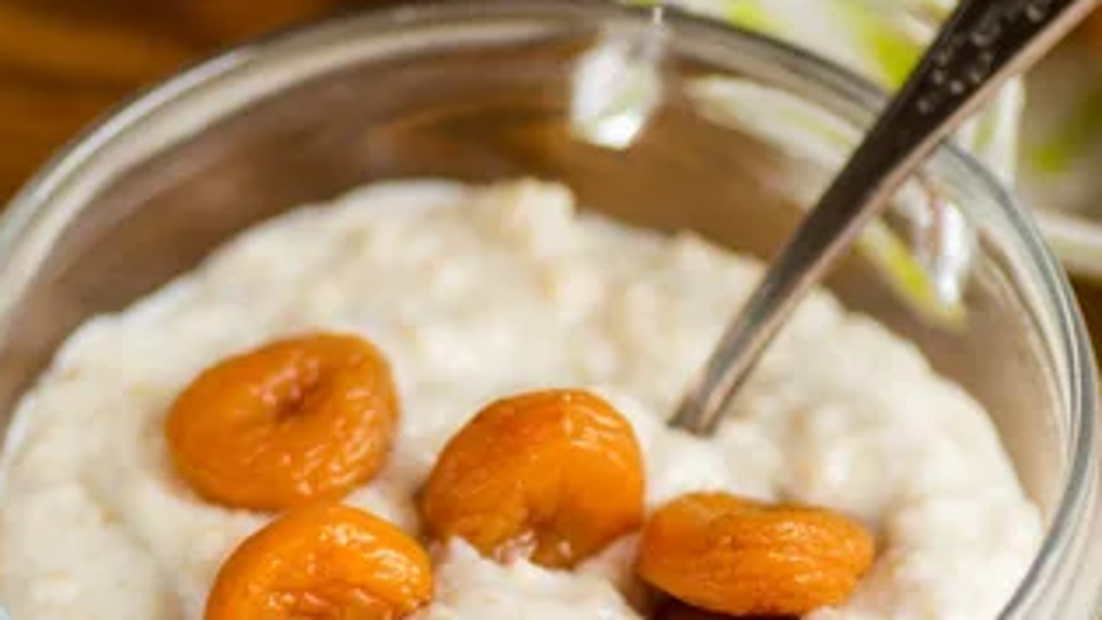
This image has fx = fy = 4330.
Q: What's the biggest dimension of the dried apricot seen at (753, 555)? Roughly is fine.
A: Looks like 29 mm.
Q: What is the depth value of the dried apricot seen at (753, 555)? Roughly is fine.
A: Looks like 545 mm.
